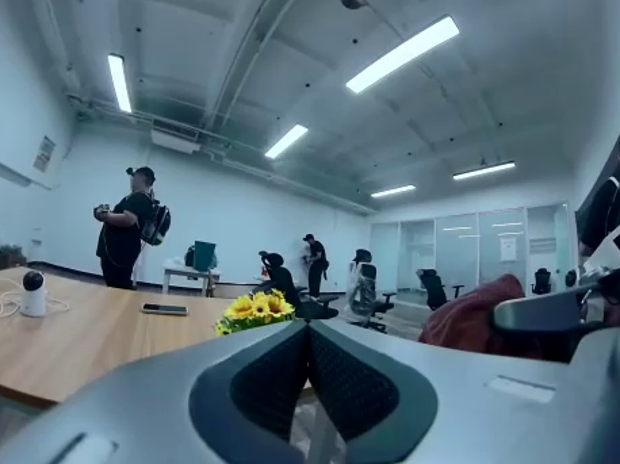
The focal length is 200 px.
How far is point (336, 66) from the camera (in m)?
2.500
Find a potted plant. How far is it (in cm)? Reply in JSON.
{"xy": [256, 307], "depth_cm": 41.7}
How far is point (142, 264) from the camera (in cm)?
330.6
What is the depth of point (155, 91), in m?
2.764
